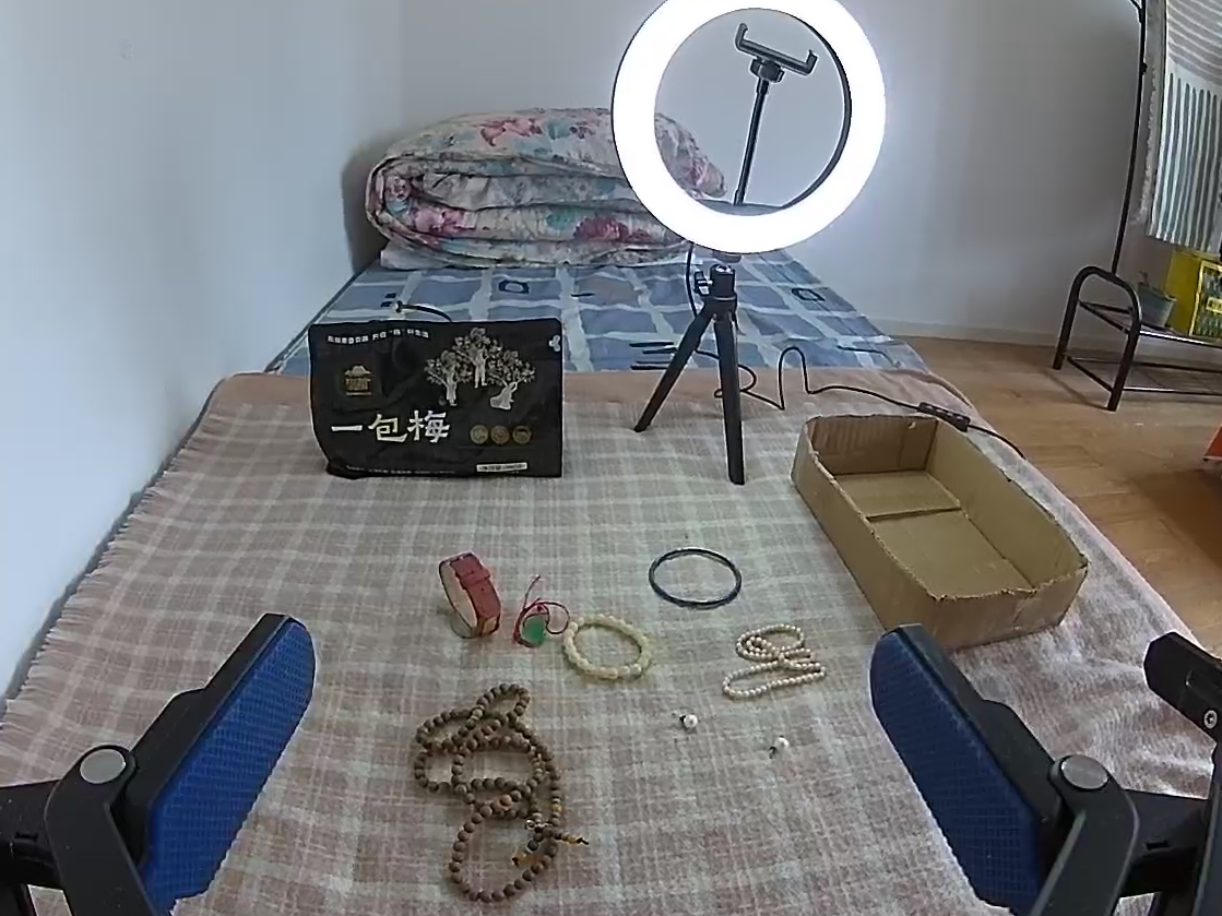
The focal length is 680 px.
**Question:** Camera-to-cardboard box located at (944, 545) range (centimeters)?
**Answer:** About 52.8 centimeters.

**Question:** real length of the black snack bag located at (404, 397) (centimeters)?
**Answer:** About 23.4 centimeters.

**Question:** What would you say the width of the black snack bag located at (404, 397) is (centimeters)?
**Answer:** About 14.3 centimeters.

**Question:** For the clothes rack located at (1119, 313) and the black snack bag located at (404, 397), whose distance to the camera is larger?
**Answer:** The clothes rack.

